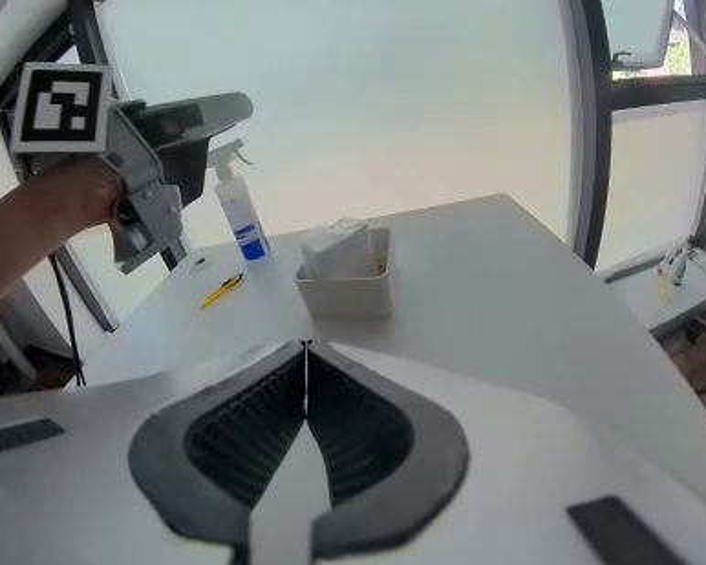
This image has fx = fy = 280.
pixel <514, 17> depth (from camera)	537 mm
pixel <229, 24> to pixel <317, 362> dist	995 mm
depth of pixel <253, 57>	629 mm
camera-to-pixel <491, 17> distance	545 mm
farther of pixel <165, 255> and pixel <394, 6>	pixel <165, 255>
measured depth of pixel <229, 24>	558 mm
